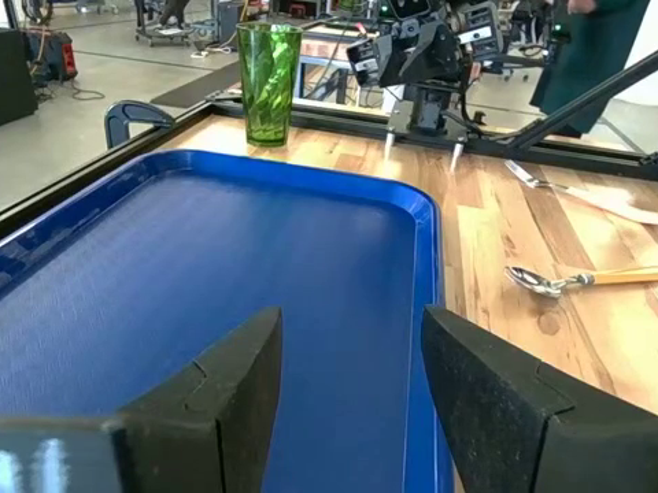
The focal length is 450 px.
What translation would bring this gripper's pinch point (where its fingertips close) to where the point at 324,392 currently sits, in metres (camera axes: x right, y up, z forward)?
(-0.010, -0.073, 0.172)

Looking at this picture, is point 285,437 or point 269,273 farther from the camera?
point 269,273

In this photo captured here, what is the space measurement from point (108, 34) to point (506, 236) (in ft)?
21.192

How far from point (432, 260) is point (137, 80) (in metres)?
4.570

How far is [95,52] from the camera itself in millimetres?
5005

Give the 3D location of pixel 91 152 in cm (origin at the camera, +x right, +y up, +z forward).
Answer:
(-151.2, 59.7, 277.0)

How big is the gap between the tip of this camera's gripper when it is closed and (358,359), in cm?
20.9

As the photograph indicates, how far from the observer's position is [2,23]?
3412 millimetres

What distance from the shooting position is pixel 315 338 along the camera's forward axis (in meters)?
0.323

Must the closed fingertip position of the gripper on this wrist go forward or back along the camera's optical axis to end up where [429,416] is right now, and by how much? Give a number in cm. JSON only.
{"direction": "forward", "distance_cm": 14.9}

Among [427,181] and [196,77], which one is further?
[196,77]

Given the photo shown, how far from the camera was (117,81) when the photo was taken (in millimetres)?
4152

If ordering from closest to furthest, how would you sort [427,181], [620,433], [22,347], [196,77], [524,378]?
1. [620,433]
2. [524,378]
3. [22,347]
4. [427,181]
5. [196,77]

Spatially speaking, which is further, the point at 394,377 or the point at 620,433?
the point at 394,377

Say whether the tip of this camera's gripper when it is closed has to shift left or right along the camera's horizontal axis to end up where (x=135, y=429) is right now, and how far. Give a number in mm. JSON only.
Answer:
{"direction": "left", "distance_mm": 23}

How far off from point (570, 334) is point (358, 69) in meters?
0.404

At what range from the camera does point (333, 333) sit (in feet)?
1.085

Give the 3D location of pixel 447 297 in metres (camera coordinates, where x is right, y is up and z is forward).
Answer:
(0.102, -0.044, 0.385)

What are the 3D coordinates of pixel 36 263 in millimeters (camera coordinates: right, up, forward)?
(-246, -14, 364)

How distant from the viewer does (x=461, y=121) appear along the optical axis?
71.5 centimetres

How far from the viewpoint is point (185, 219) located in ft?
1.483

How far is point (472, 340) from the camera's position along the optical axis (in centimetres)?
8.6

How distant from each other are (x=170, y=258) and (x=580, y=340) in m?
0.348

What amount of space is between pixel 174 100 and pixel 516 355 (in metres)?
4.083

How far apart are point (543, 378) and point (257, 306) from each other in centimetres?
29.4

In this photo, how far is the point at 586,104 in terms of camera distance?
658mm

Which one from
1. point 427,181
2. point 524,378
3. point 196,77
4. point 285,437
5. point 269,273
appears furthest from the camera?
point 196,77
